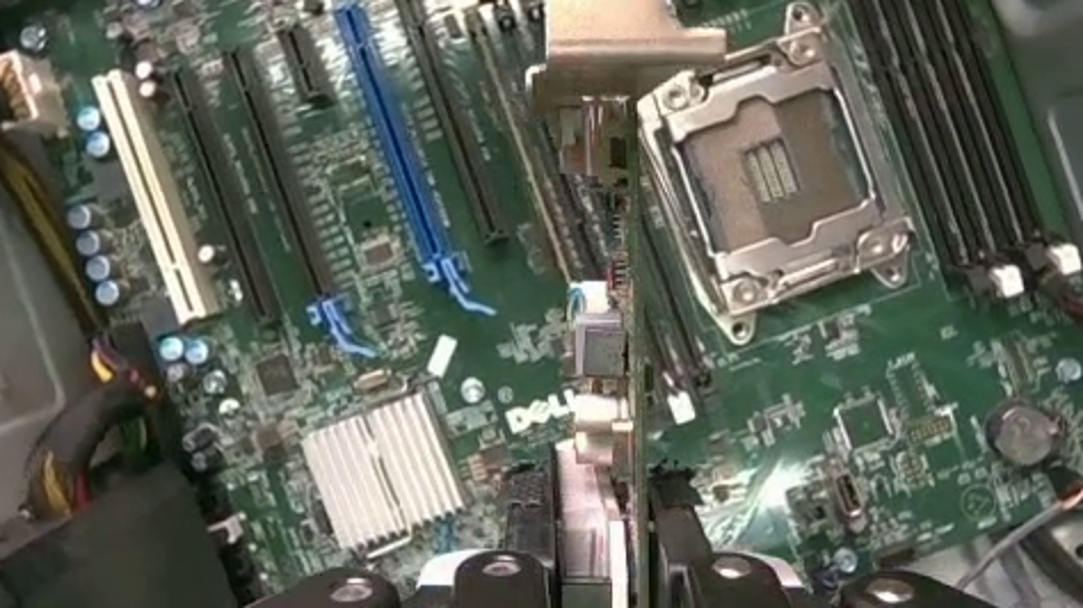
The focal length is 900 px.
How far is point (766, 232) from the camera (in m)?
0.301
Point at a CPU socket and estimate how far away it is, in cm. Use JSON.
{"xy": [777, 172], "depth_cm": 30.1}
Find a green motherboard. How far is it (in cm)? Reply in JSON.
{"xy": [894, 412], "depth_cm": 30.5}
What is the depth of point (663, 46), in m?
0.119
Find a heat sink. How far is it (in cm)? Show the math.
Position in the image: (375, 469)
Endpoints: (359, 412), (405, 533)
Apparent size = √((405 − 359)² + (533 − 412)²) = 129 px
Actual size ≈ 4.4 cm
Distance from the camera = focal length × actual size / apparent size = 900 × 4.4 / 129 = 30.7 cm
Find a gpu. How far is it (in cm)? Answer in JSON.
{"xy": [602, 344], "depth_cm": 14.9}
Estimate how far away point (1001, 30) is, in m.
0.305
